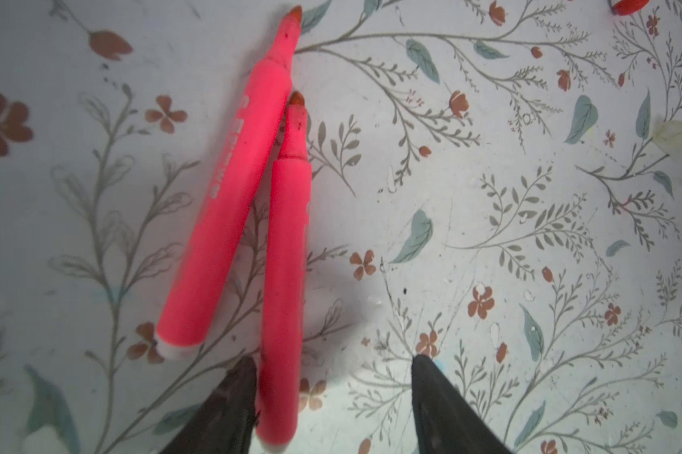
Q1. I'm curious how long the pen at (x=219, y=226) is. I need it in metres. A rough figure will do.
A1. My estimate is 0.13 metres.

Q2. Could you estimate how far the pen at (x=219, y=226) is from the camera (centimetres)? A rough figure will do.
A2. 9 centimetres, roughly.

